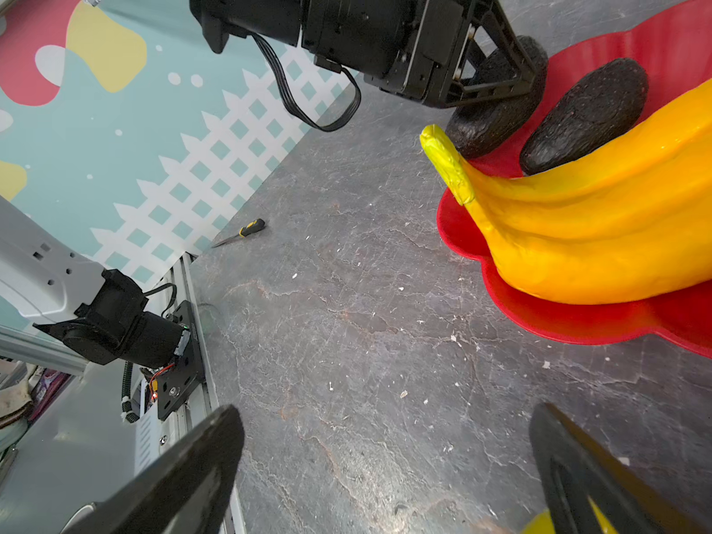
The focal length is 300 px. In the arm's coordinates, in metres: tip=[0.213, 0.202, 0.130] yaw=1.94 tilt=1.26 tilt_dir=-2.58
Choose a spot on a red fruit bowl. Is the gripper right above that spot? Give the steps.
Red fruit bowl: pixel (676, 39)
Where the gripper would land: (490, 477)
Gap right in the image ≈ 0.203 m
Gap up in the image ≈ 0.223 m
Image right, in the arm's axes = (cos(yaw), sin(yaw)) = (cos(1.94), sin(1.94)) = (-0.361, 0.933)
Image up, in the arm's axes = (-sin(yaw), cos(yaw)) = (-0.933, -0.361)
Move = gap right * image right + gap up * image up = 0.203 * (-0.361, 0.933) + 0.223 * (-0.933, -0.361) = (-0.281, 0.109) m
Goal = tip + move = (0.213, 0.202) + (-0.281, 0.109) = (-0.068, 0.311) m
Length of the move = sqrt((-0.281)^2 + 0.109^2) = 0.301 m
Lined up (within 0.02 m)? 0.301 >= 0.02, so no
